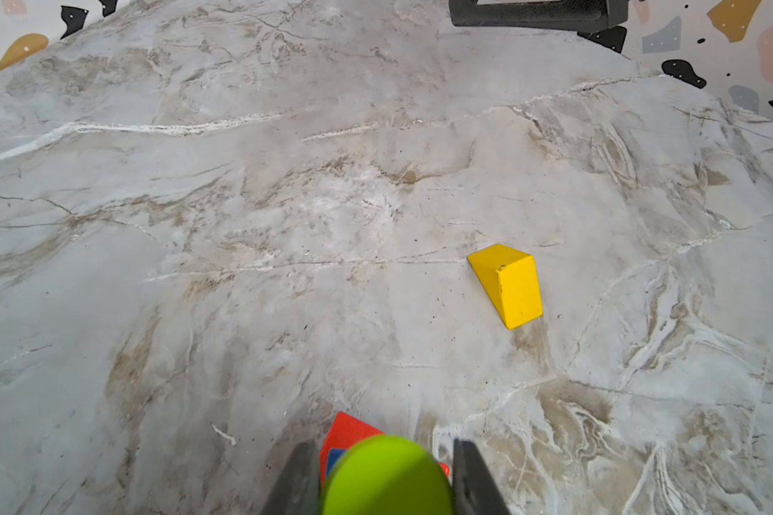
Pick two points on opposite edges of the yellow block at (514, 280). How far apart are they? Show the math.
True size ≈ 3.5 cm
Edge pixels: (487, 294), (536, 270)
Apparent size = √((536 − 487)² + (294 − 270)²) = 55 px
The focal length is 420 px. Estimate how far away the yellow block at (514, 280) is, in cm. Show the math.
Distance = focal length × true size / apparent size = 420 × 3.5 / 55 = 26.7 cm
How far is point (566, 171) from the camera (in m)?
0.359
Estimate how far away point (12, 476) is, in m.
0.231
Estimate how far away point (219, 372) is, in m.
0.264
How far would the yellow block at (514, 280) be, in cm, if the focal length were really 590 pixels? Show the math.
Distance = focal length × true size / apparent size = 590 × 3.5 / 55 = 37.5 cm
